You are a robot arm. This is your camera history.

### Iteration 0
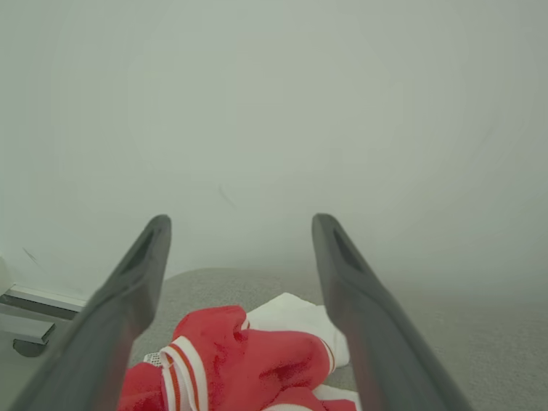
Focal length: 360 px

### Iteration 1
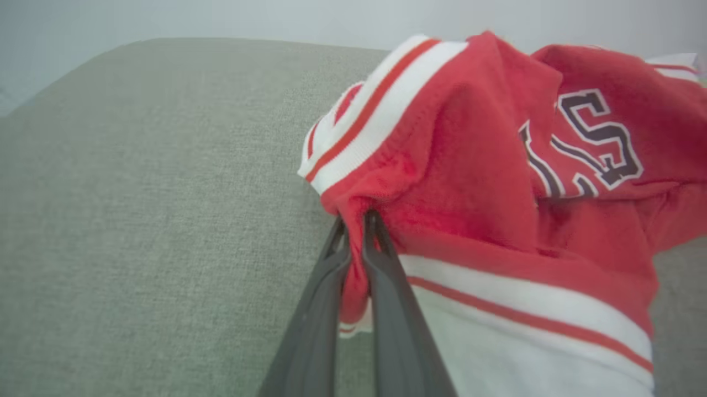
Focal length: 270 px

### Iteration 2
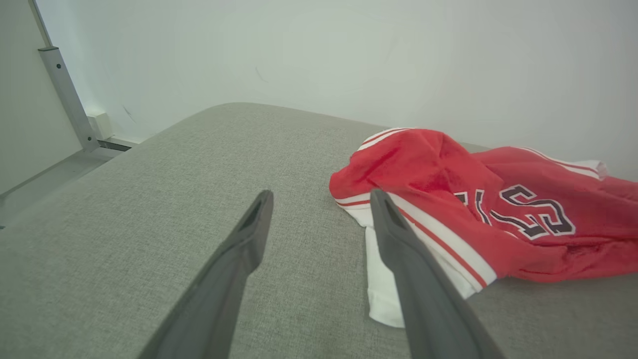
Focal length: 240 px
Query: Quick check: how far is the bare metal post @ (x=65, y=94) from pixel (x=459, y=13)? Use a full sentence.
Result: The 3D distance between the bare metal post @ (x=65, y=94) and pixel (x=459, y=13) comes to 101.0 centimetres.
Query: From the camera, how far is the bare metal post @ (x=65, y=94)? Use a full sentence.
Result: The camera depth at the bare metal post @ (x=65, y=94) is 61.7 centimetres.
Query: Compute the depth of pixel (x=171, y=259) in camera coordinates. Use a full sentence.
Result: The estimated depth of pixel (x=171, y=259) from the camera is 18.7 centimetres.
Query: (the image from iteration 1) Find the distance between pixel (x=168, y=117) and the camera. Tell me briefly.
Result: Pixel (x=168, y=117) appears at a camera distance of 19.3 centimetres.
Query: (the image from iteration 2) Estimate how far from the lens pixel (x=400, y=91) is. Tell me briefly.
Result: The distance between the lens and pixel (x=400, y=91) is 57.3 centimetres.
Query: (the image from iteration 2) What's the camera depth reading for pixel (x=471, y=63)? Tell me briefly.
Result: The camera is separated from pixel (x=471, y=63) by 51.7 centimetres.
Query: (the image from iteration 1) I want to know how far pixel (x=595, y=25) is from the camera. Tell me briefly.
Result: Pixel (x=595, y=25) is at a depth of 46.4 centimetres.
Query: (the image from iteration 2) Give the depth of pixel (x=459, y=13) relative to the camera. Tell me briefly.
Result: The camera's distance to pixel (x=459, y=13) comes out to 47.8 centimetres.
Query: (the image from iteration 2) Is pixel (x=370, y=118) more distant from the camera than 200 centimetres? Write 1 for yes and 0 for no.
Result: 0
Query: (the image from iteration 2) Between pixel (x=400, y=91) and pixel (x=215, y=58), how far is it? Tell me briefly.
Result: Pixel (x=215, y=58) and pixel (x=400, y=91) sit about 48.3 centimetres from each other.
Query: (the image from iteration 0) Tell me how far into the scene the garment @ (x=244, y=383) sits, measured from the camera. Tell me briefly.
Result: The garment @ (x=244, y=383) lies at roughly 20.9 centimetres from the camera.
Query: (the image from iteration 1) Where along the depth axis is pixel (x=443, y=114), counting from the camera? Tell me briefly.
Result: Pixel (x=443, y=114) sits 9.2 centimetres from the camera.
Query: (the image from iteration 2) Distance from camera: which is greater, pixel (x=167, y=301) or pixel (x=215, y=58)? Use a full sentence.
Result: Of the two, pixel (x=167, y=301) and pixel (x=215, y=58), the farther is pixel (x=215, y=58).
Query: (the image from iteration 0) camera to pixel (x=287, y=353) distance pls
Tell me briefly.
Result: In camera coordinates, pixel (x=287, y=353) has a depth of 23.3 centimetres.
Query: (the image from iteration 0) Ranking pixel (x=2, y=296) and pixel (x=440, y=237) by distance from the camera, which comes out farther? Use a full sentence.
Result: Depth comparison of pixel (x=2, y=296) and pixel (x=440, y=237): the farther is pixel (x=2, y=296).
